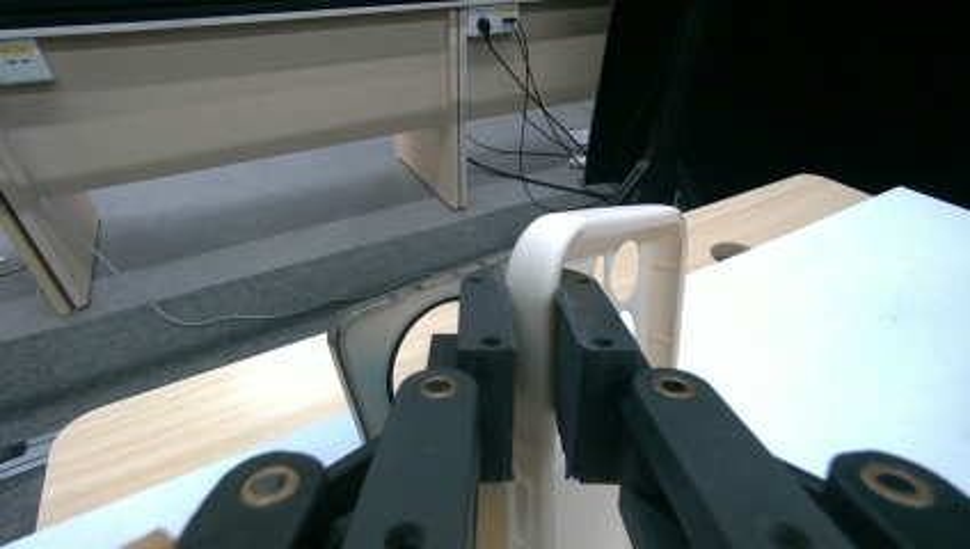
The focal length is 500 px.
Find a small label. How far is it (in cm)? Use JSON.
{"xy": [26, 60], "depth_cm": 106.0}
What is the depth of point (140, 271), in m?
1.523
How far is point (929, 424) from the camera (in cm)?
30.0
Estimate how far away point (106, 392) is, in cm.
115.5
